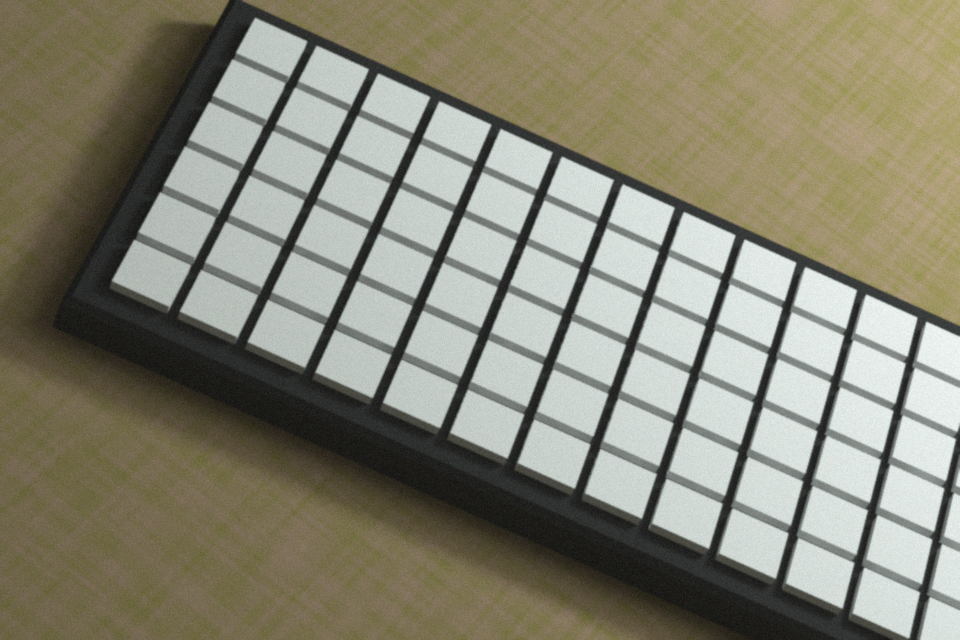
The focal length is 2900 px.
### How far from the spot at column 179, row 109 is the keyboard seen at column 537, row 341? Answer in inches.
4.6 inches

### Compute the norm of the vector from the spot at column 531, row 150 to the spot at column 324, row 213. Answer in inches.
2.8 inches

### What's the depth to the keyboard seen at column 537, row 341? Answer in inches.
30.5 inches

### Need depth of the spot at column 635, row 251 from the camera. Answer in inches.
31.7 inches

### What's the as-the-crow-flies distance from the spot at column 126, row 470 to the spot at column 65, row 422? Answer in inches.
0.8 inches

